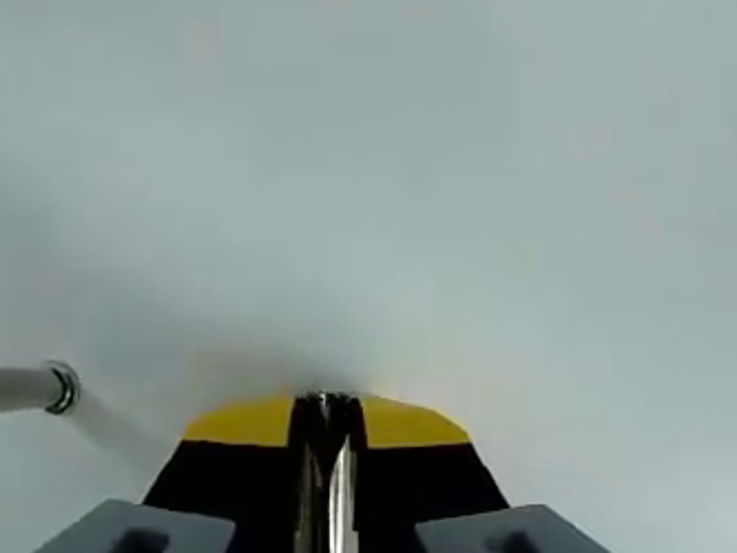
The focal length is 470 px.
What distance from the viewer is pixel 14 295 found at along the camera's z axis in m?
0.122

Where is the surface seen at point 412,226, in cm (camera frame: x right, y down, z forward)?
(1.4, -1.5, 14.6)

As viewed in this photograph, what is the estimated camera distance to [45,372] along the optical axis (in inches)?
4.12

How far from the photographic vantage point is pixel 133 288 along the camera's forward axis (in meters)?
0.130

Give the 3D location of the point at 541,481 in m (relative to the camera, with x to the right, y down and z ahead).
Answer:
(0.057, 0.069, 0.137)

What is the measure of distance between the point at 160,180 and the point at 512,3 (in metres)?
0.162

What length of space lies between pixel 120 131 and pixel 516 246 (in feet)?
0.457

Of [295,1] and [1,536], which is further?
[295,1]

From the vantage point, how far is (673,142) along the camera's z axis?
171mm

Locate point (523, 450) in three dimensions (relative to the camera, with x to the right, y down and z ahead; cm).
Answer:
(5.0, 5.7, 13.8)

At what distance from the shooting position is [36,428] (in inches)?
4.57

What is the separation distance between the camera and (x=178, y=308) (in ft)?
0.429

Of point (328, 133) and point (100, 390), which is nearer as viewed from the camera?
point (100, 390)

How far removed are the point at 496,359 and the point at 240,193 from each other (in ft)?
0.313

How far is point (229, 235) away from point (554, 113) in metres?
0.127

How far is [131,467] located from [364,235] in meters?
0.102

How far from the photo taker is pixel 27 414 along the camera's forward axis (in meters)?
0.116

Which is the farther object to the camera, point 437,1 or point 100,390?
point 437,1

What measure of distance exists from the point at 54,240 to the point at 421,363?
123 millimetres

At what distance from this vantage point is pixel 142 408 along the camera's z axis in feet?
0.406

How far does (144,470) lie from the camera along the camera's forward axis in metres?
0.120
